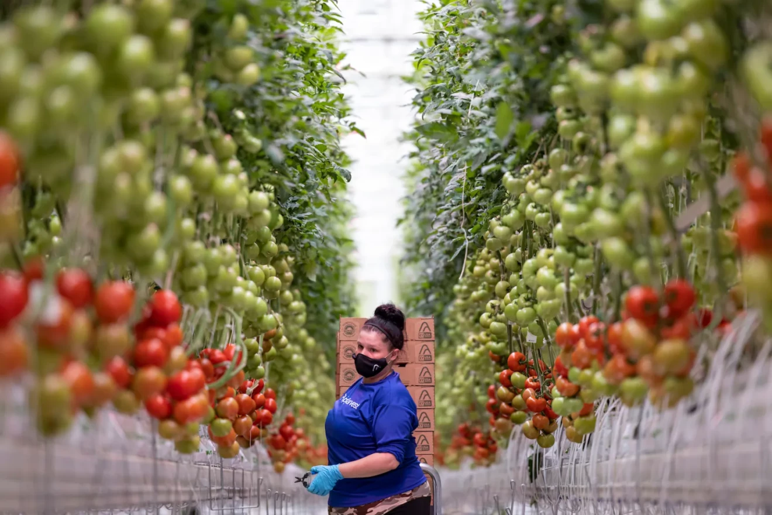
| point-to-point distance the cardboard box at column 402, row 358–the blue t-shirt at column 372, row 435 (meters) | 0.82 |
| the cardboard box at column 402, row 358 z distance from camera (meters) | 4.91 |
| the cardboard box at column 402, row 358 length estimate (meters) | 0.42 |
